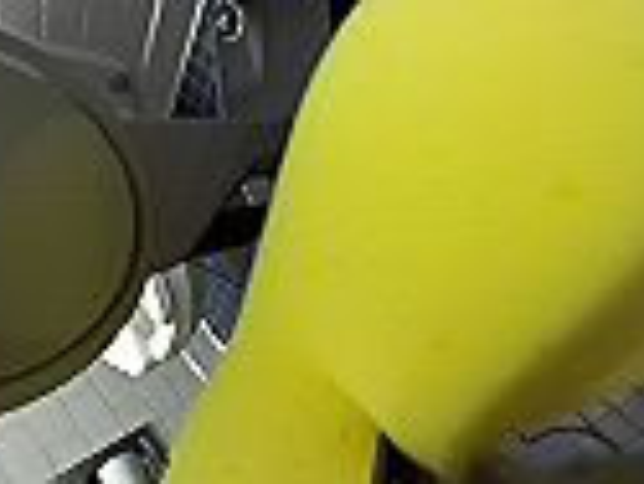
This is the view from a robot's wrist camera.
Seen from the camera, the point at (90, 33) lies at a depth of 97.4 cm.
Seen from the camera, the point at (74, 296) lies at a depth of 17.1 cm.
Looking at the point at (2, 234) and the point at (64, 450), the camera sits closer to the point at (2, 234).
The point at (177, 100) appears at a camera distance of 117.2 cm.
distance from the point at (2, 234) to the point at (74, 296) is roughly 3.2 cm
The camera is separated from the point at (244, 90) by 67.3 cm.
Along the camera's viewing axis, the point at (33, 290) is 16.1 cm out.
